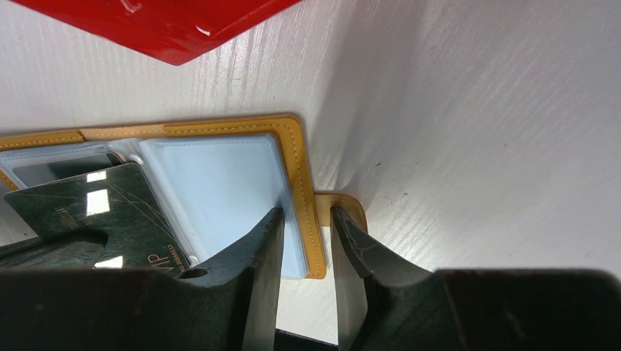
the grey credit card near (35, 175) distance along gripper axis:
1.7 centimetres.
